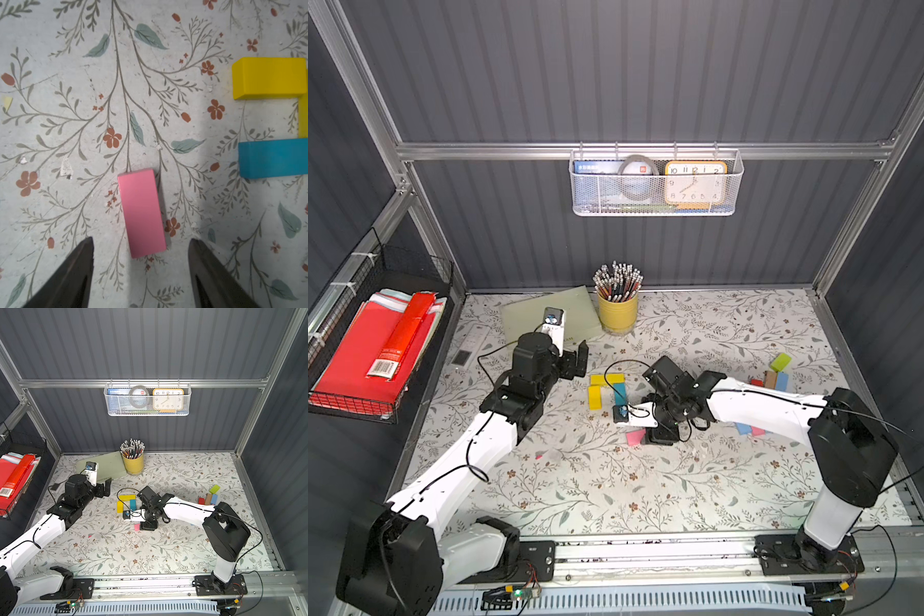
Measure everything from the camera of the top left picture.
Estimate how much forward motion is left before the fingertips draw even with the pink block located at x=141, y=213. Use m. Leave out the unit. 0.036
